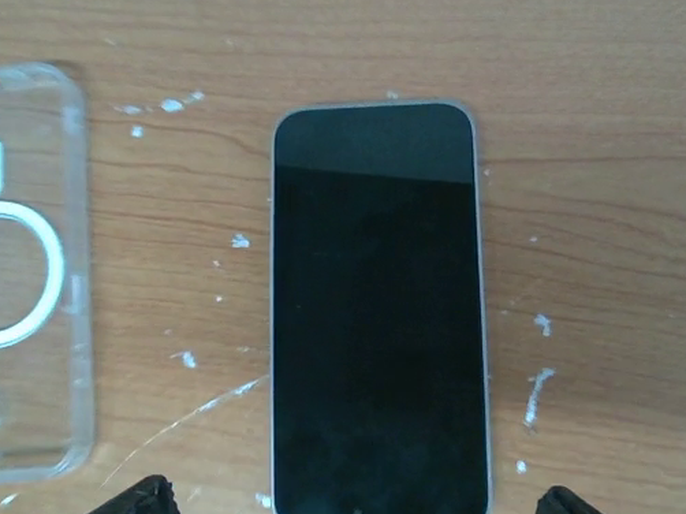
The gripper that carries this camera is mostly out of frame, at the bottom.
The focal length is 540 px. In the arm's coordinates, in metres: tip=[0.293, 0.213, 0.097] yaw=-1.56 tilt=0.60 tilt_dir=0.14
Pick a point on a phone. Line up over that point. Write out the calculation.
Phone: at (383, 439)
Going straight down, the gripper lands at: (381, 448)
Error right in the image ≈ 0.001 m
Error up in the image ≈ 0.003 m
Image right, in the arm's axes = (cos(yaw), sin(yaw)) = (cos(-1.56), sin(-1.56)) = (0.011, -1.000)
Image up, in the arm's axes = (-sin(yaw), cos(yaw)) = (1.000, 0.011)
Move = error right × image right + error up × image up = 0.001 × (0.011, -1.000) + 0.003 × (1.000, 0.011) = (0.003, -0.001) m
Goal = tip + move = (0.293, 0.213) + (0.003, -0.001) = (0.296, 0.212) m
Length of the move = √(0.003² + (-0.001)²) = 0.003 m
Lined up to begin with (within 0.02 m)? 0.003 < 0.02, so yes
